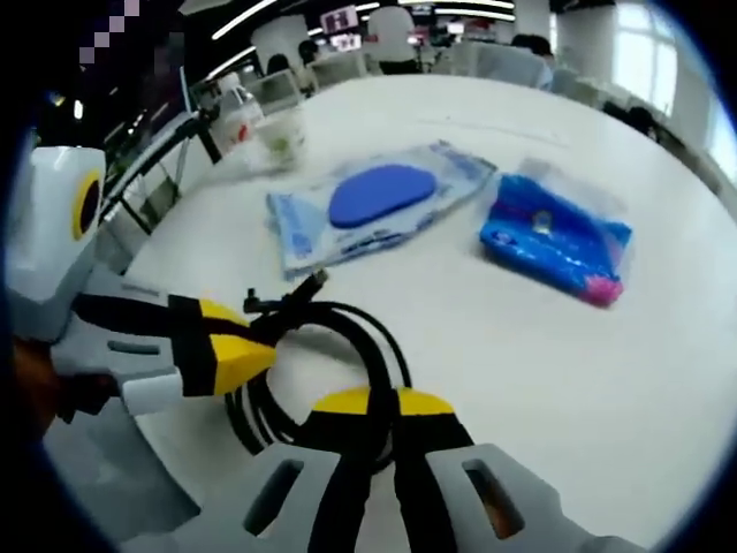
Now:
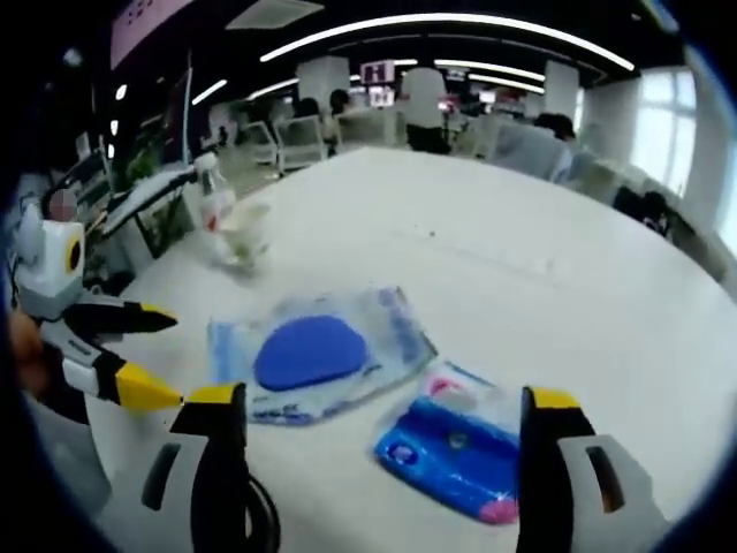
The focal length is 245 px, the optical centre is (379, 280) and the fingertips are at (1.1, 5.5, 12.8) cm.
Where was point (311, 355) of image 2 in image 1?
[386, 189]
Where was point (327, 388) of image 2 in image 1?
[410, 211]
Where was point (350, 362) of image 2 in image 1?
[425, 187]
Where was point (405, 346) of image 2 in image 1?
[466, 170]
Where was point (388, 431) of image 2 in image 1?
[485, 221]
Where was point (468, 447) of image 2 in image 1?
[552, 230]
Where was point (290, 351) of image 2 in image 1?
[364, 192]
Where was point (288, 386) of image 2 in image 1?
[369, 218]
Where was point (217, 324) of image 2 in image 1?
[276, 195]
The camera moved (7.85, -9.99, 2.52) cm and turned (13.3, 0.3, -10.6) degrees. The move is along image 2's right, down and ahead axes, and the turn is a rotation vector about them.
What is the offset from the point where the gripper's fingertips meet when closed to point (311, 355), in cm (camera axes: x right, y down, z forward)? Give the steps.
Match in image 1: (386, 189)
Lens distortion: too large to triangulate
Depth ≈ 21.1 cm
Right of the camera ≈ -6.2 cm
Down from the camera ≈ 6.9 cm
From the fingertips = (right, down, depth) − fingertips = (-6.2, 6.9, 21.1) − (1.1, 5.5, 12.8) = (-7.3, 1.4, 8.3) cm
If I closed now, would that point be between the fingertips? no
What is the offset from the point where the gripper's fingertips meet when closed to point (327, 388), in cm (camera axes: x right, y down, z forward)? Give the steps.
Match in image 1: (410, 211)
Lens distortion: too large to triangulate
Depth ≈ 19.4 cm
Right of the camera ≈ -4.5 cm
Down from the camera ≈ 9.4 cm
From the fingertips = (right, down, depth) − fingertips = (-4.5, 9.4, 19.4) − (1.1, 5.5, 12.8) = (-5.6, 3.9, 6.6) cm
If I closed now, would that point be between the fingertips? no
